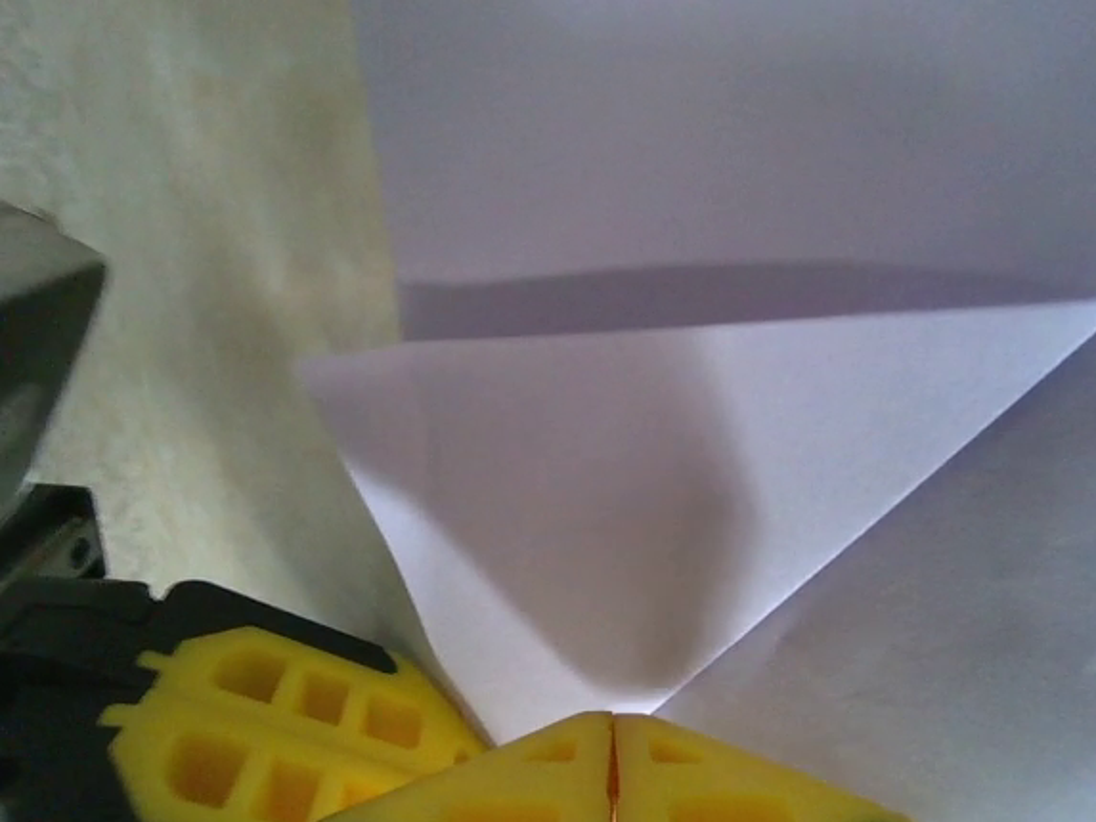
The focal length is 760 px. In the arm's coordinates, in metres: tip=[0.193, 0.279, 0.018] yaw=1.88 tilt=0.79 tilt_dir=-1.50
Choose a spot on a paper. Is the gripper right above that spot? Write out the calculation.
Paper: at (741, 257)
Spot straight below the gripper: (664, 719)
Gap right in the picture ≈ 0.009 m
Gap up in the picture ≈ 0.059 m
Picture right, in the arm's axes = (cos(yaw), sin(yaw)) = (cos(1.88), sin(1.88)) = (-0.304, 0.953)
Picture up, in the arm's axes = (-sin(yaw), cos(yaw)) = (-0.953, -0.304)
Move = gap right × picture right + gap up × picture up = 0.009 × (-0.304, 0.953) + 0.059 × (-0.953, -0.304) = (-0.059, -0.009) m
Goal = tip + move = (0.193, 0.279) + (-0.059, -0.009) = (0.134, 0.270) m
Length of the move = √((-0.059)² + (-0.009)²) = 0.060 m
Lined up (within 0.02 m)? 0.060 ≥ 0.02, so no
